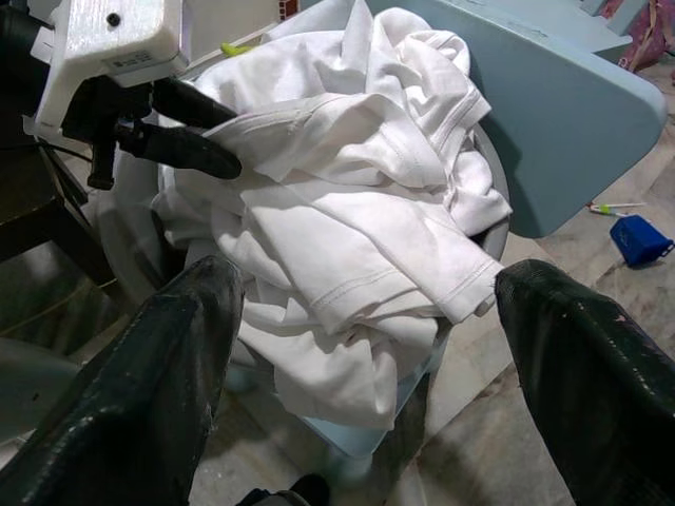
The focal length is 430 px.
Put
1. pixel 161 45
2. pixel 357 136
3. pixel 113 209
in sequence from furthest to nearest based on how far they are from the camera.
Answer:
1. pixel 113 209
2. pixel 357 136
3. pixel 161 45

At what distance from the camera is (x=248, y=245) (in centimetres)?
30.0

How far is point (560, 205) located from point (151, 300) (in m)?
0.426

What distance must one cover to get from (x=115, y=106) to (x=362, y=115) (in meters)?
0.152

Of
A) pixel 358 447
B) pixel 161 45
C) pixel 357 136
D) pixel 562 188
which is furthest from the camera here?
pixel 358 447

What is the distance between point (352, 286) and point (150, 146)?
0.147 m

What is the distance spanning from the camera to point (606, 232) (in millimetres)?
1073

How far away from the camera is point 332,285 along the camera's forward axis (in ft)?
0.824

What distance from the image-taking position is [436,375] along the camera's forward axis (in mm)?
876

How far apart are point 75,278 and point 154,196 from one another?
0.760 metres

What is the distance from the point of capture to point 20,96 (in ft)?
0.669

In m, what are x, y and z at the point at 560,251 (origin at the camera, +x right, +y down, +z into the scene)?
(0.544, 0.003, 1.037)

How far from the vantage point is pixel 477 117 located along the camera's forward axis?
329 millimetres

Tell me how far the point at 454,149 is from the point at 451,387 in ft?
2.178

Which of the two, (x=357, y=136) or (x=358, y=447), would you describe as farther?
(x=358, y=447)

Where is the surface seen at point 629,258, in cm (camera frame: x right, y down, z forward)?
(70.4, 2.0, 102.4)

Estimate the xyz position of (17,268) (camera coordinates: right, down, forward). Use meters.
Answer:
(-0.748, 0.041, 0.987)

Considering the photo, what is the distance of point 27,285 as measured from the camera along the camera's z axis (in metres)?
0.968

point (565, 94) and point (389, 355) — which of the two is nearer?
point (389, 355)

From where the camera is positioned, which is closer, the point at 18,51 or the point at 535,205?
the point at 18,51

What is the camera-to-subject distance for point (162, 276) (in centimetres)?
37.6

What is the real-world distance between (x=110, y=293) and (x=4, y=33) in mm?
674

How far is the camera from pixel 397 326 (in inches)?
9.73
